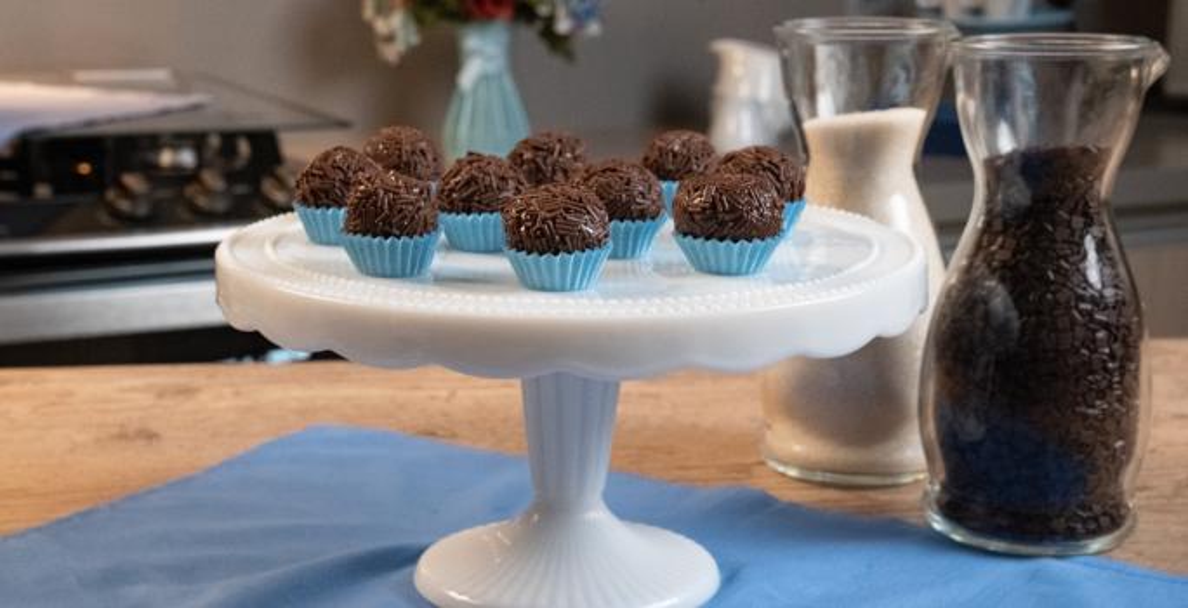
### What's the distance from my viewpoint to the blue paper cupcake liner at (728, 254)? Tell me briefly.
Somewhere near 855 mm.

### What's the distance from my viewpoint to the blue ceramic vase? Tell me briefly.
Somewhere near 1731 mm.

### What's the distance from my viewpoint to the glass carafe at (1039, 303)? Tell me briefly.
Somewhere near 892 mm.

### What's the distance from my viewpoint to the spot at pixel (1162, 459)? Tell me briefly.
Somewhere near 1012 mm.

